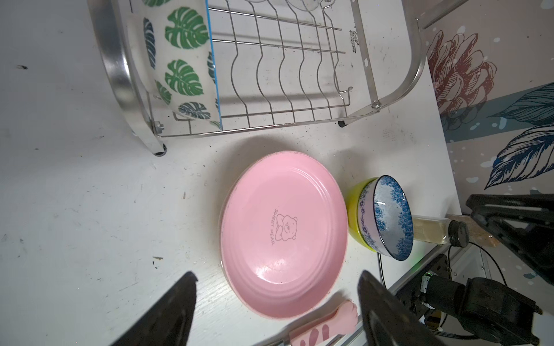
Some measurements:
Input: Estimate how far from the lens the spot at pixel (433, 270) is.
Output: 45.2cm.
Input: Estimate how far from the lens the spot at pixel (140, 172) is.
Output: 22.7cm.
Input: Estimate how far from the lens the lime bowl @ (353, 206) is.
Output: 30.3cm.
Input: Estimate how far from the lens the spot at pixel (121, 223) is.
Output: 21.6cm.
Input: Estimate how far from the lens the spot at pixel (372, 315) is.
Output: 8.0cm.
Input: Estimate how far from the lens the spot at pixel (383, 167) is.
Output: 42.0cm.
